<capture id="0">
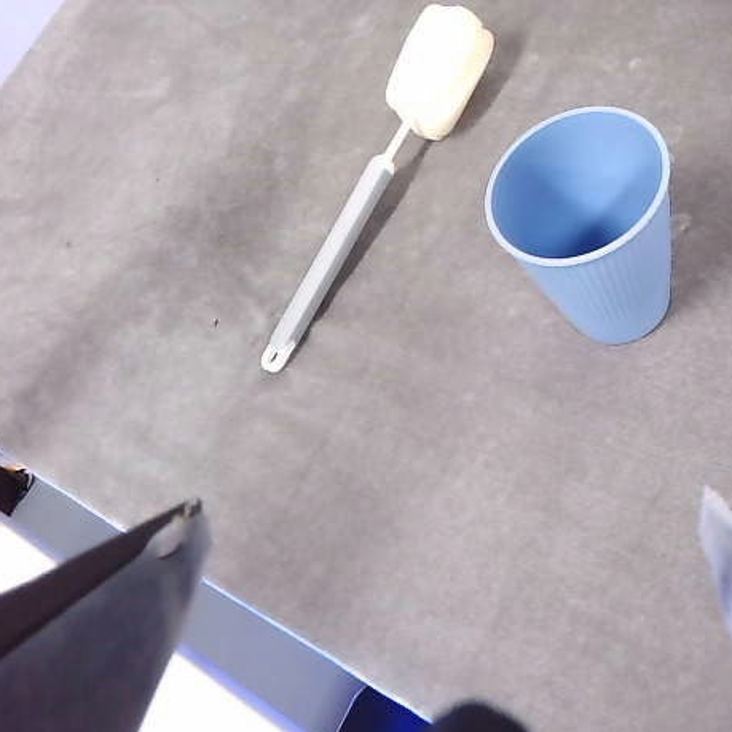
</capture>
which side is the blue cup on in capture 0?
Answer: right
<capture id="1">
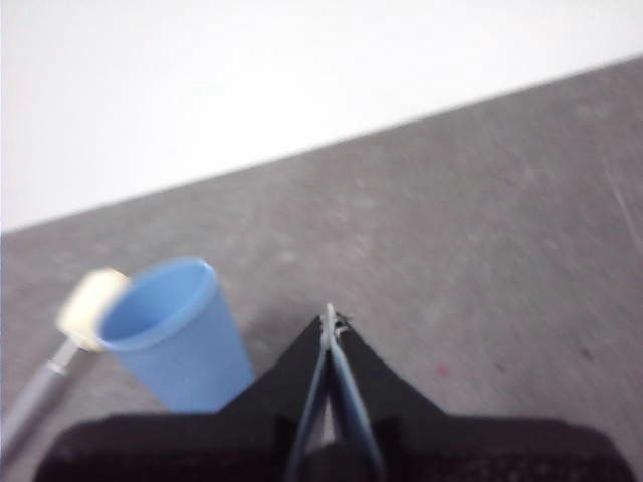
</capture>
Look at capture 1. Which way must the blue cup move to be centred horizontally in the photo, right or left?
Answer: right
